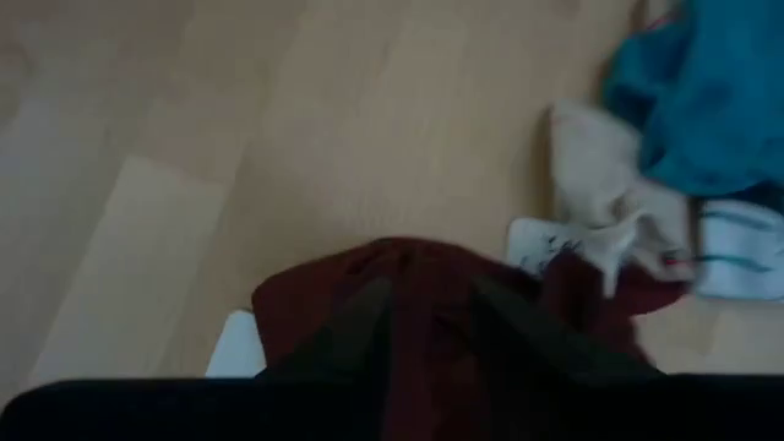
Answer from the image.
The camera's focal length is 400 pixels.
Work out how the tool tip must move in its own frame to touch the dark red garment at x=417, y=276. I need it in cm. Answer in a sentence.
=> The TCP reaches the dark red garment at x=417, y=276 after a tool-frame translation of 0.1 cm to the left, 2.5 cm down and 5.9 cm forward.
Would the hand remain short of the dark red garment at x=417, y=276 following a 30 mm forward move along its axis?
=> Yes.
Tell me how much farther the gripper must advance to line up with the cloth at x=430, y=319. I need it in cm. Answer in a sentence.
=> Counting only the direction the gripper points, the cloth at x=430, y=319 is ahead of the jaw tips by 5.3 cm.
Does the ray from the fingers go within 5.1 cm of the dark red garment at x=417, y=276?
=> Yes.
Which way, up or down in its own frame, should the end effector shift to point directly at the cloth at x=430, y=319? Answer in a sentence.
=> In the tool frame, the vertical direction toward the cloth at x=430, y=319 is down.
